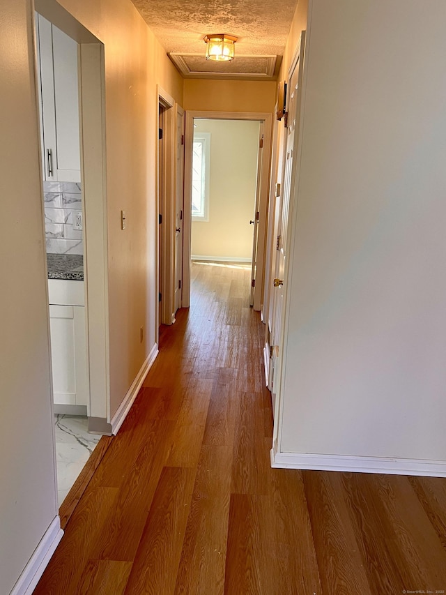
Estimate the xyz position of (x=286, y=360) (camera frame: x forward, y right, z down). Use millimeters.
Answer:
(2275, 311, 309)

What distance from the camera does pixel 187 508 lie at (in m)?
2.06

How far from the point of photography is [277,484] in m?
2.25

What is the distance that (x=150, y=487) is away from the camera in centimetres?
218

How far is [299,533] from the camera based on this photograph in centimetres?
193

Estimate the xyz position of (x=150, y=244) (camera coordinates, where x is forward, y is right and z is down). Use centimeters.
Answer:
(353, -55, -40)

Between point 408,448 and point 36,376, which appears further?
point 408,448

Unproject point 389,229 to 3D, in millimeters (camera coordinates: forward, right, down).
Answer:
(2096, 757, -310)

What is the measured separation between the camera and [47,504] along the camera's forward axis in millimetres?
1746

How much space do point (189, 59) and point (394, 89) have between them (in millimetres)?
2433

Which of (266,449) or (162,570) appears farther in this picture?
(266,449)

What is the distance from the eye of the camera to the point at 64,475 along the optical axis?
2.26 metres

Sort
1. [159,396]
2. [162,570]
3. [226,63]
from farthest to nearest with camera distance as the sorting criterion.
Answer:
1. [226,63]
2. [159,396]
3. [162,570]

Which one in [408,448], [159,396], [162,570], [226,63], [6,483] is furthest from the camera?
[226,63]

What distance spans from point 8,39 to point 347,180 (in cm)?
140

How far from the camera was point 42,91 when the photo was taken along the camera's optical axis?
2.52 metres

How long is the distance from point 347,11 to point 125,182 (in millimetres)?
1415

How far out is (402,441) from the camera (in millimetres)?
2330

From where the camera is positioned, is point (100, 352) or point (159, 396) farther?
point (159, 396)

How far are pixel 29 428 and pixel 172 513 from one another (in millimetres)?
793

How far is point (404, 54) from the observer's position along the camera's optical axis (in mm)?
1929

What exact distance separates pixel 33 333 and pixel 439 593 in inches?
67.7

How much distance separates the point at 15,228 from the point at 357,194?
1.42 metres
